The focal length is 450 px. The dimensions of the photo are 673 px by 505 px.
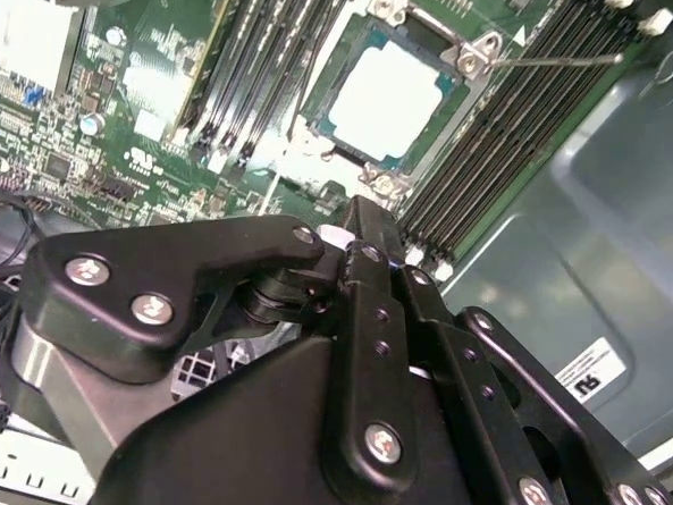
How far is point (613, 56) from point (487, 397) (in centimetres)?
19.3

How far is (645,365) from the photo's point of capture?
147mm

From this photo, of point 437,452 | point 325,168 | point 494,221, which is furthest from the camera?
point 494,221

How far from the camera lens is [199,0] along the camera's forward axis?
0.194 meters

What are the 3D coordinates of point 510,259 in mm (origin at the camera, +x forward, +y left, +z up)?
(233, -90, -4)

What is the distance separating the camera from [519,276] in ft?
0.725

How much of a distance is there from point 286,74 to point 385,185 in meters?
0.074

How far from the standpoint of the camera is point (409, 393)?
0.245ft

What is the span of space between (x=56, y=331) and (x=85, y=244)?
1.5 cm

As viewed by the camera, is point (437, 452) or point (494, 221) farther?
point (494, 221)

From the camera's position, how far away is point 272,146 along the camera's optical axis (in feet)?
0.755

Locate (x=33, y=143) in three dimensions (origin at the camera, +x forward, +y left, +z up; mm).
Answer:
(229, 157, 56)

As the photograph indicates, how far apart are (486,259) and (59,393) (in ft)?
0.737

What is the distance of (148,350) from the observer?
0.064 meters

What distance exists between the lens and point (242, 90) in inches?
8.38

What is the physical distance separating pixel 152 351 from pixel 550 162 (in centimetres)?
22.8

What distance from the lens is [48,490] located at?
257 millimetres

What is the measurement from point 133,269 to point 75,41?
182 millimetres

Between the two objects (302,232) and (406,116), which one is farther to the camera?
(406,116)

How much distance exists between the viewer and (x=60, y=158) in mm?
233

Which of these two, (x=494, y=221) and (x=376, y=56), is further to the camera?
(x=494, y=221)

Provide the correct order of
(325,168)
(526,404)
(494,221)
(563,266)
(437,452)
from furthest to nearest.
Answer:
(494,221) → (325,168) → (563,266) → (526,404) → (437,452)

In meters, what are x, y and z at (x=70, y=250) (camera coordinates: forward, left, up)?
(0.070, 0.042, 0.000)
